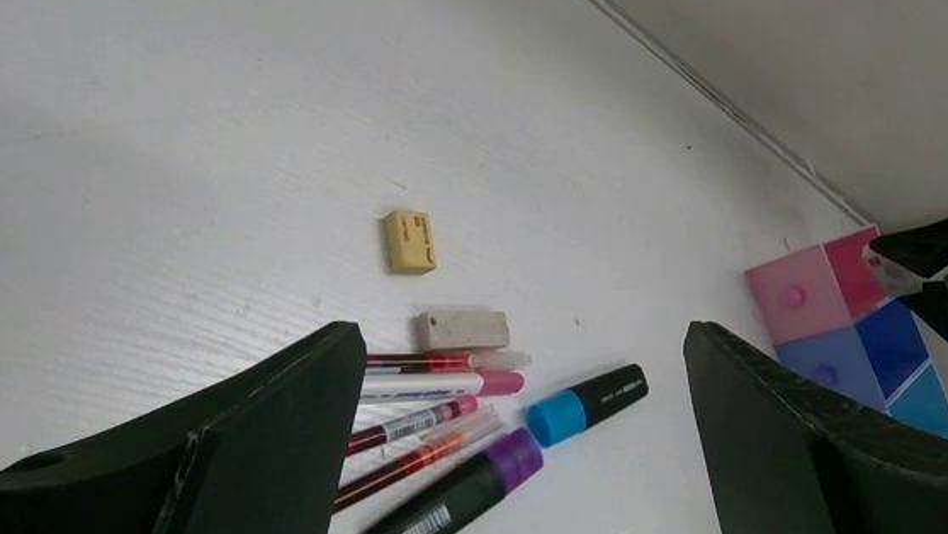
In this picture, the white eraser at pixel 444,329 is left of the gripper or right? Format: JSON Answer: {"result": "left"}
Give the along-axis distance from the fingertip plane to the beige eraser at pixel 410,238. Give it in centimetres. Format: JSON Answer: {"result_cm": 15.1}
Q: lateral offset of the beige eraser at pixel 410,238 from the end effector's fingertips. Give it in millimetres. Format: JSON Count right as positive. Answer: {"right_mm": -67}
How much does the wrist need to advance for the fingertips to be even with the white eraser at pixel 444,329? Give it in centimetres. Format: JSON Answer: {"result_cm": 11.4}
